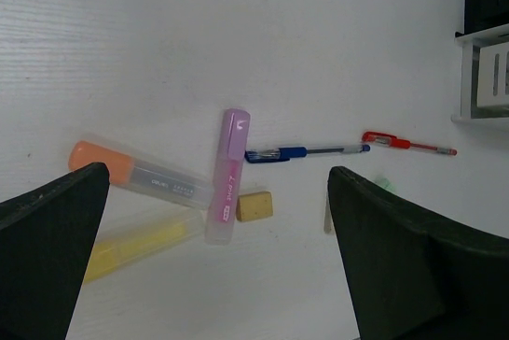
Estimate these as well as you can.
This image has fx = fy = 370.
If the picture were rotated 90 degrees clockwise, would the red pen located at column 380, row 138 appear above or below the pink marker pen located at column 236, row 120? Below.
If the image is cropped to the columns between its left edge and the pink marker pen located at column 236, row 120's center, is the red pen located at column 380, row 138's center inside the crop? No.
